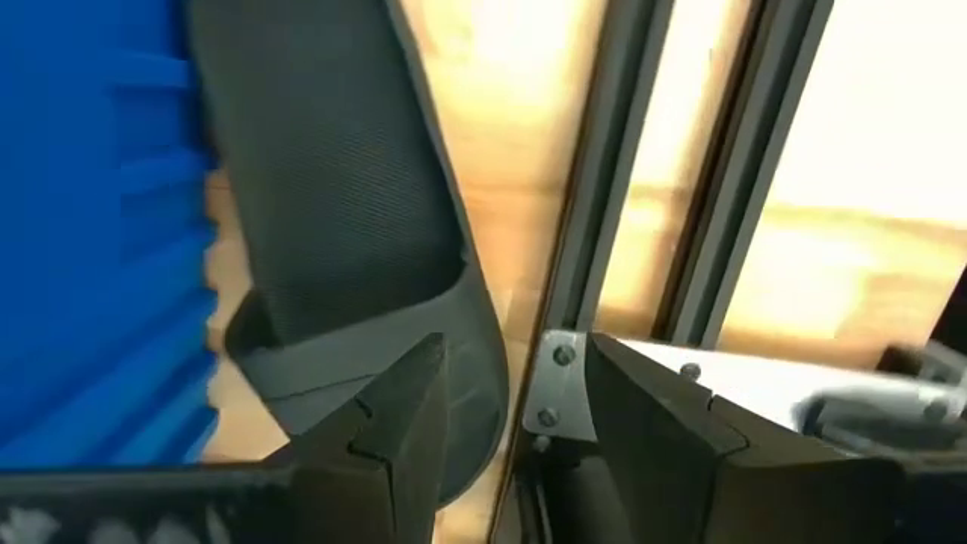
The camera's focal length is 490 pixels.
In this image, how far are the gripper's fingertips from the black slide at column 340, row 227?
4.3 inches
